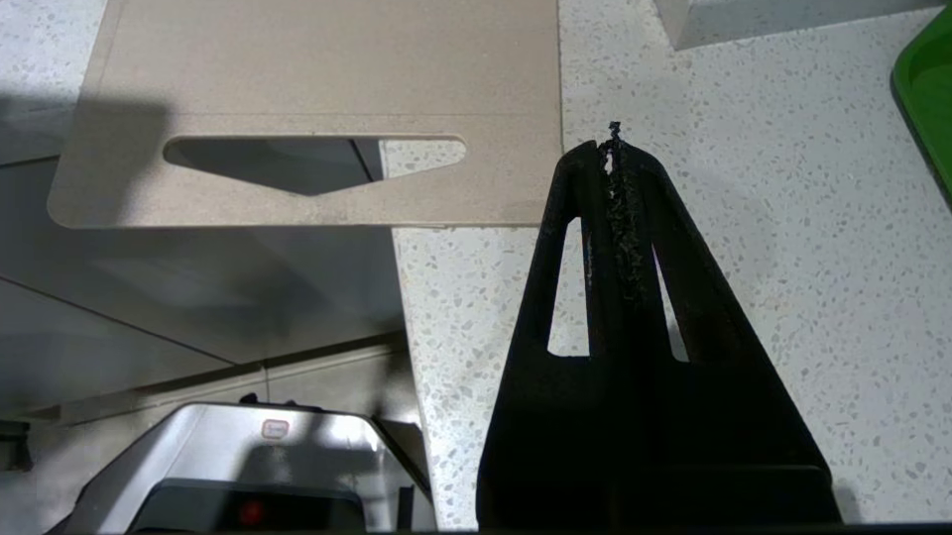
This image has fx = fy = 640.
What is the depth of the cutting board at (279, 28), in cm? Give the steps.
Real size ≈ 25.0 cm
Edge pixels: (100, 28), (557, 28)
Apparent size = 557 − 100 = 457 px
Depth = focal length × real size / apparent size = 640 × 25.0 / 457 = 35.0 cm
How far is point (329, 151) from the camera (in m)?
0.323
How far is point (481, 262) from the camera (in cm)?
29.6
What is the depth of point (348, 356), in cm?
111.6
